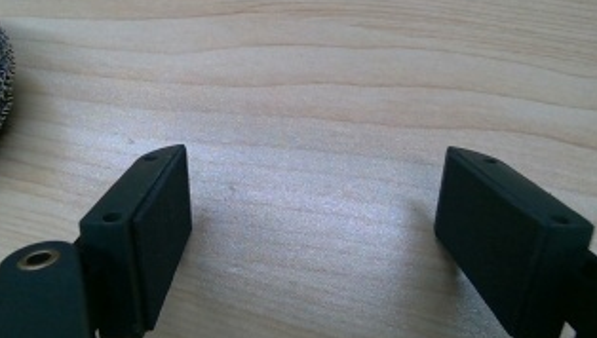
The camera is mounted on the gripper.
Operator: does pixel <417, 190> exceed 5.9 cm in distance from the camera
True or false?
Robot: true
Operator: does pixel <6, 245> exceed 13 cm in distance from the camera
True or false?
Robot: false
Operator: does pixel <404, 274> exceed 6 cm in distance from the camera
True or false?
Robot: true
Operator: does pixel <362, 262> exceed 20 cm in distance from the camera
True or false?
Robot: false
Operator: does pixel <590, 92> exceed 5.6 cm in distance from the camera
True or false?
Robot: true
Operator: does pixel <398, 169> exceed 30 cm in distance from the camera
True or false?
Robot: false
